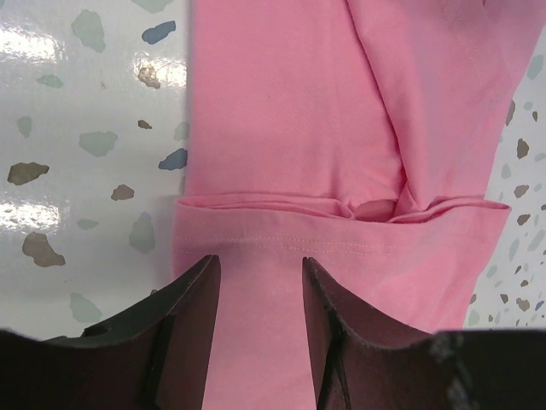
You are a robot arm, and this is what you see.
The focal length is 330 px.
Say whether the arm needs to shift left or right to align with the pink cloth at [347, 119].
right
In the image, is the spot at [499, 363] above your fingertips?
no
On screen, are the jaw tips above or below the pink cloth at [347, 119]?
below
